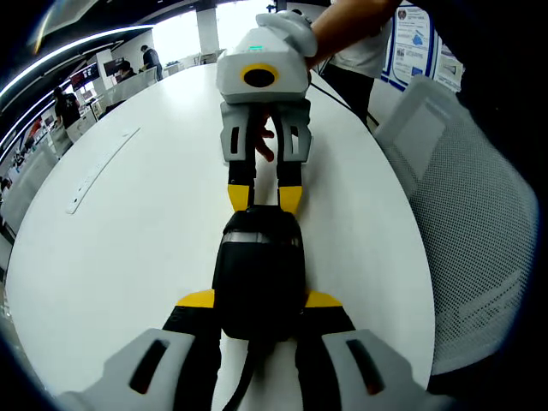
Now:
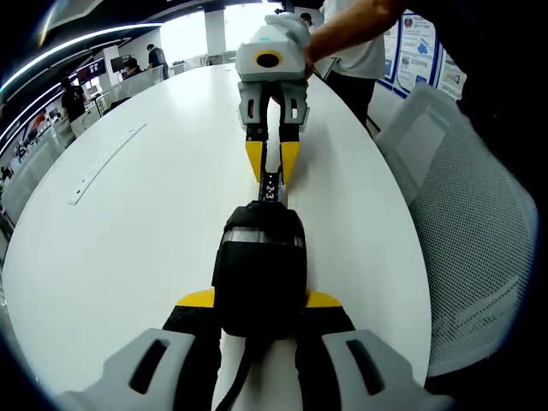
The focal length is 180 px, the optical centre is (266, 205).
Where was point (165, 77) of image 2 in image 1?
[159, 78]
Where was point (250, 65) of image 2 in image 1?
moved
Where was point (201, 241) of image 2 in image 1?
[200, 245]
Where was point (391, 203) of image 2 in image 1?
[391, 199]
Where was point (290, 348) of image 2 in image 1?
[291, 349]
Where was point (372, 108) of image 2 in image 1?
[371, 103]
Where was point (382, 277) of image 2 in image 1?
[383, 276]
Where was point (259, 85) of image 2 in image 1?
moved
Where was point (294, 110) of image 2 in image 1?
moved
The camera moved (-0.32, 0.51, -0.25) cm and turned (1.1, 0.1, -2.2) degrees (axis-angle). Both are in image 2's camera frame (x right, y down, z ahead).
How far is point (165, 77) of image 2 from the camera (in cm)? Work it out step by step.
In image 1: (159, 78)
Lens distortion: too large to triangulate
Estimated depth ≈ 246.6 cm
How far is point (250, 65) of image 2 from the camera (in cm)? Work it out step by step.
In image 1: it moved, so can't triangulate
Estimated depth ≈ 14.9 cm
